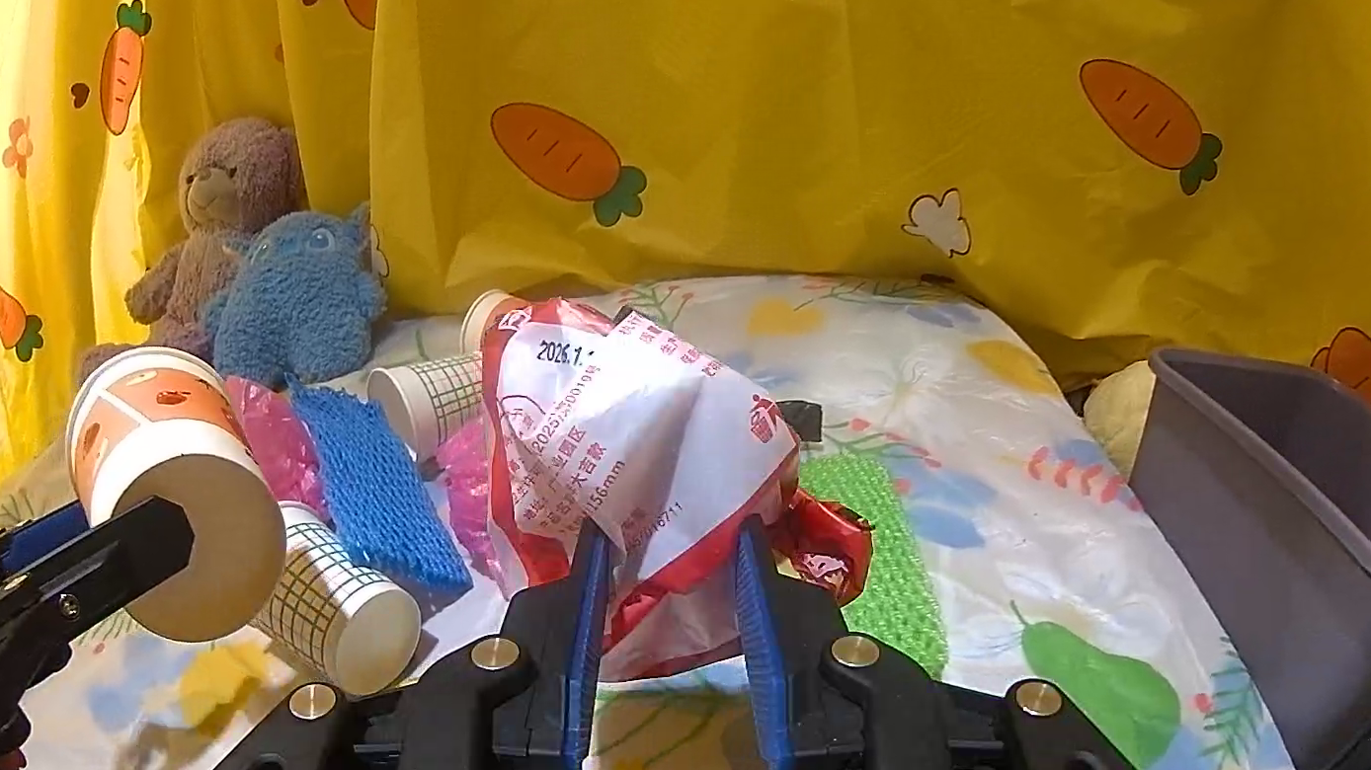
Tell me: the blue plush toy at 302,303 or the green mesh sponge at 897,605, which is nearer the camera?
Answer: Looks like the green mesh sponge.
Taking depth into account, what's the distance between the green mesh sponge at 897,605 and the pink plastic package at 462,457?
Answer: Straight line: 23.7 centimetres.
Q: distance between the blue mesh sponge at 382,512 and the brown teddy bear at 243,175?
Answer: I'd say 54.5 centimetres.
